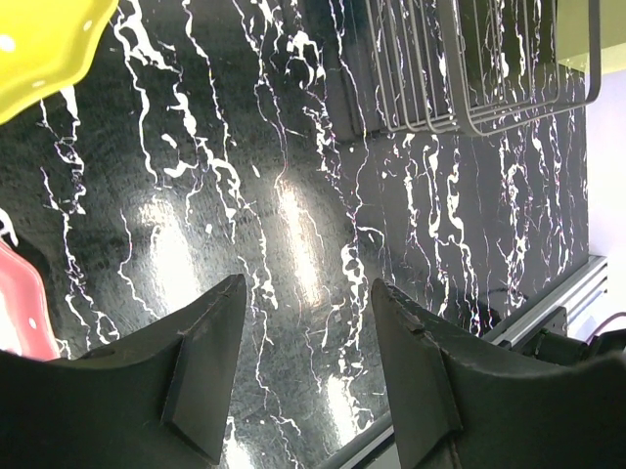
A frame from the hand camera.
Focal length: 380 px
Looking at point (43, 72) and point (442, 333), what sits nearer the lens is point (442, 333).
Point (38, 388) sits 4.3 centimeters from the camera.
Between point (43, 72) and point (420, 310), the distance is 23.6 centimeters.
